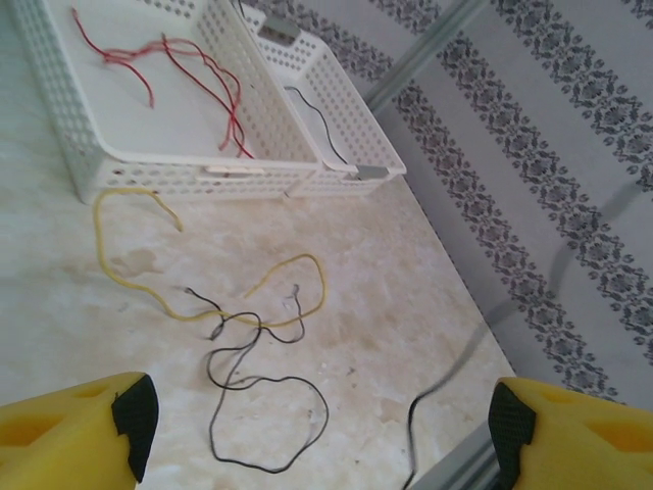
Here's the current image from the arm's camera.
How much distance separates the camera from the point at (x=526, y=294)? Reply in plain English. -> Relative to the camera, the point at (x=526, y=294) sits at a depth of 74.4 cm.
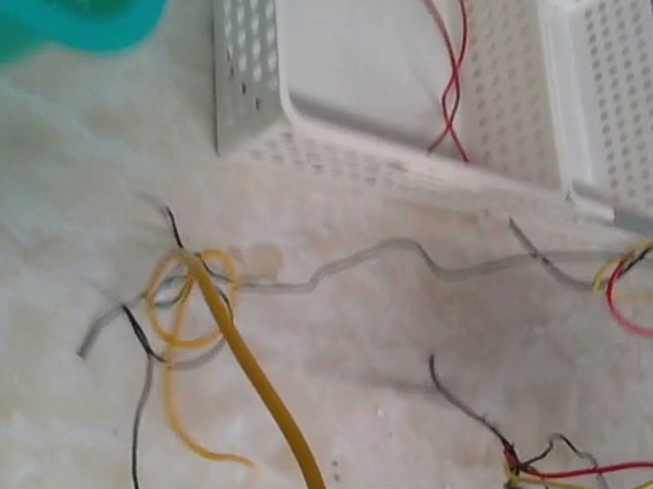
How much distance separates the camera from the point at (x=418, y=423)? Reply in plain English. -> Relative to the camera, the point at (x=418, y=423) sits at a depth of 42.9 cm.
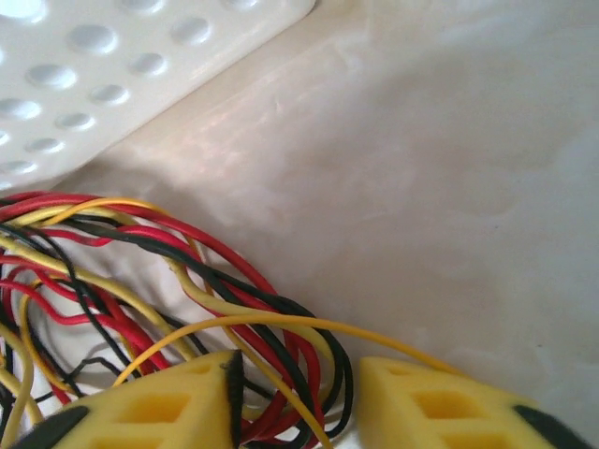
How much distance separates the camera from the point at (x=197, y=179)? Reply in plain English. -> Relative to the camera, the point at (x=197, y=179) sits at a depth of 11.2 cm.
